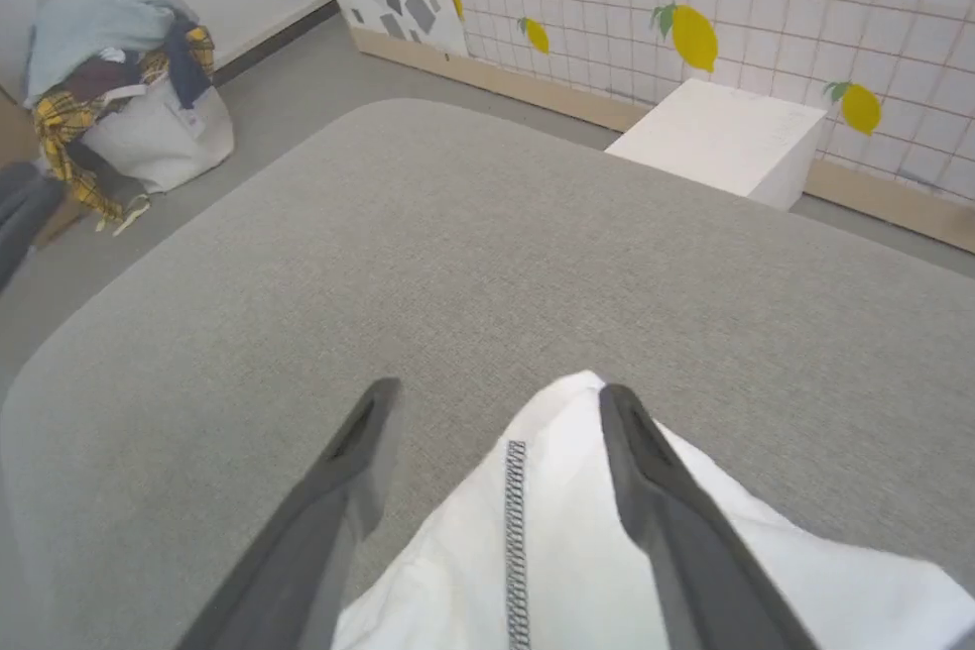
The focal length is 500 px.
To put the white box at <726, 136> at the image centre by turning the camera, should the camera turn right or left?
right
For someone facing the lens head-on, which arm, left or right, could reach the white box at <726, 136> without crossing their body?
left
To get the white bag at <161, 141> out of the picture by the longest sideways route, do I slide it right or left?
right
